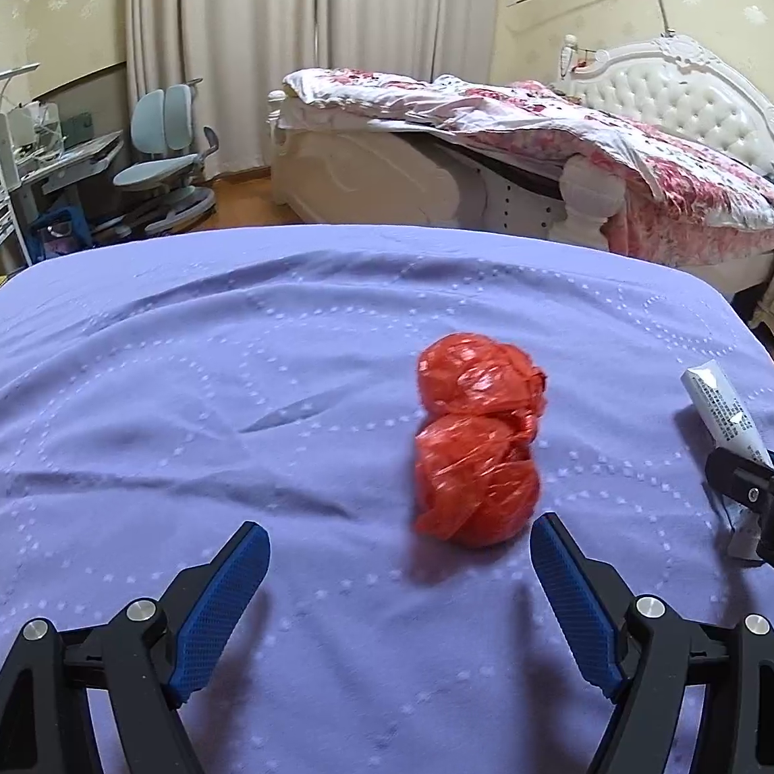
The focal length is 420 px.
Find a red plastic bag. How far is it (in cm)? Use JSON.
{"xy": [477, 477], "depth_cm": 11.8}
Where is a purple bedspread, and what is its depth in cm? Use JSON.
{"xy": [131, 401], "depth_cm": 17.3}
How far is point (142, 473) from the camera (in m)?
0.147
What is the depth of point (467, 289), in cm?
24.0
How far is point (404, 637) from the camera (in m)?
0.113
